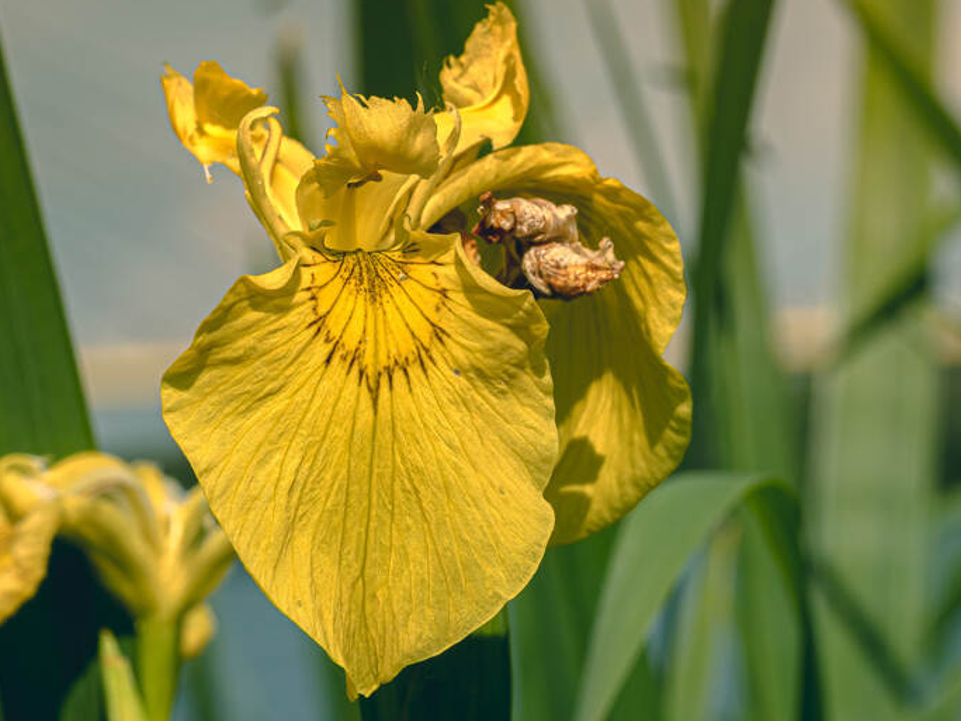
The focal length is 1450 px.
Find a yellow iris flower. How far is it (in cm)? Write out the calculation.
Position in the image: (425, 356)
Edge pixels: (385, 682), (498, 6)
Size in pixels = √((498 − 385)² + (682 − 6)²) = 685 px
Physical size ≈ 8.0 cm
Distance = focal length × physical size ÷ size in pixels = 1450 × 8.0 ÷ 685 = 16.9 cm
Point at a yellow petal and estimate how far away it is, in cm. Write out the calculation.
Position in the image: (373, 444)
Edge pixels: (318, 248), (429, 655)
Size in pixels = √((429 − 318)² + (655 − 248)²) = 422 px
Physical size ≈ 4.7 cm
Distance = focal length × physical size ÷ size in pixels = 1450 × 4.7 ÷ 422 = 16.1 cm
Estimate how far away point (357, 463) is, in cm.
16.3
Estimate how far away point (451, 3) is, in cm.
23.4
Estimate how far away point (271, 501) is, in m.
0.16
